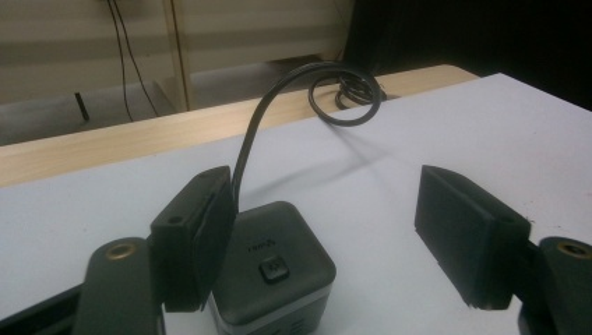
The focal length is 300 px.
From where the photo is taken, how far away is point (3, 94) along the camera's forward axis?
106.5 centimetres

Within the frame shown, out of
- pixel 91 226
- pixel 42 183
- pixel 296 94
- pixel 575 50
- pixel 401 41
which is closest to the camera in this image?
pixel 91 226

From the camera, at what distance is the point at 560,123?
1.386 ft

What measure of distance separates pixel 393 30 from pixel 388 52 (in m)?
0.10

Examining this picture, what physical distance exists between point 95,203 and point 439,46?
1.23 m

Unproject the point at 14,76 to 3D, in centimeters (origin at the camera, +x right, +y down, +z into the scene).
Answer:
(-97.7, -31.9, 104.6)

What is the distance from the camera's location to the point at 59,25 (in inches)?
40.43

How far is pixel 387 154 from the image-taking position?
326mm

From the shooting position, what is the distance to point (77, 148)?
0.32m

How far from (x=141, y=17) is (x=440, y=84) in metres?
1.12

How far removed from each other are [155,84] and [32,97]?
58.4 centimetres

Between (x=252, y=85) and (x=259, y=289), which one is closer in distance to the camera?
(x=259, y=289)

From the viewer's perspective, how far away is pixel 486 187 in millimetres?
301

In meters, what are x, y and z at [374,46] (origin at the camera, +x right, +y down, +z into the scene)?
(0.369, -0.569, 1.418)

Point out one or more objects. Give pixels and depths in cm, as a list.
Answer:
- cube (275, 268): 14.5 cm

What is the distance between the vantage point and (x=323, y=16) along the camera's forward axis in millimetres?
1557

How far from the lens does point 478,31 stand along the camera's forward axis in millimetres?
970

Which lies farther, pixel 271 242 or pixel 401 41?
pixel 401 41
